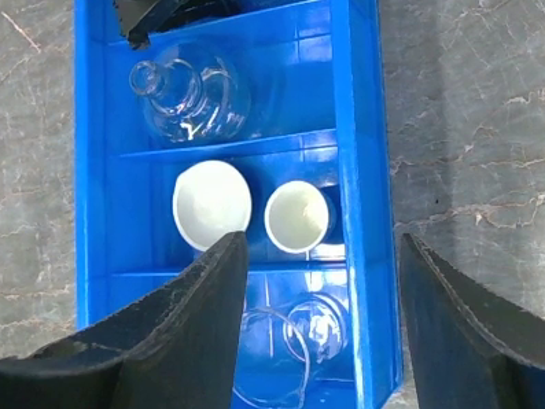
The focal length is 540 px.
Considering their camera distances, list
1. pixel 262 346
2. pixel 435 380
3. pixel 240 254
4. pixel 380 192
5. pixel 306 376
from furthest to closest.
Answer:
pixel 262 346
pixel 306 376
pixel 380 192
pixel 240 254
pixel 435 380

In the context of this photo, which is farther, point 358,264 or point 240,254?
point 358,264

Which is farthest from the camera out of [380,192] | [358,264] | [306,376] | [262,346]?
[262,346]

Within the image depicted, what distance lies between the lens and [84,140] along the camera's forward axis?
1.194 feet

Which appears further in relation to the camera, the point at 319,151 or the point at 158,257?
the point at 158,257

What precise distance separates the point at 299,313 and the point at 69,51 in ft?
1.048

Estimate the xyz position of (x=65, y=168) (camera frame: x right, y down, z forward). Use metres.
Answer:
(-0.182, -0.033, 0.493)

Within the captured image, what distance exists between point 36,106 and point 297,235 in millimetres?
305

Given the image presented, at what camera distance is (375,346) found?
283 mm

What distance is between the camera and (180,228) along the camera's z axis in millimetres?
393

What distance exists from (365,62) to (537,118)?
117mm

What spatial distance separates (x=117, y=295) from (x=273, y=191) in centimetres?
12.6

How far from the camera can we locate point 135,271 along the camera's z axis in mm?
387

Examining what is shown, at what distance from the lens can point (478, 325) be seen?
0.264 feet

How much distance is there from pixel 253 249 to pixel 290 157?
71 mm

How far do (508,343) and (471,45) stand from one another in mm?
310

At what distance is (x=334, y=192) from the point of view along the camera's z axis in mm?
365

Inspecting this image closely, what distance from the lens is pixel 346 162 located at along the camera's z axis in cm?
27.5

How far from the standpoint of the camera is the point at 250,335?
0.392m

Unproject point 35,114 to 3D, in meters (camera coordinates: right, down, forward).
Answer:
(-0.217, -0.084, 0.512)

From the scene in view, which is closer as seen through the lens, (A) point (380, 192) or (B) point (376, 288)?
(B) point (376, 288)

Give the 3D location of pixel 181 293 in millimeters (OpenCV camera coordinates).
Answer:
(-16, 16, 102)

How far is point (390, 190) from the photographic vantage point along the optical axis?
0.361 metres
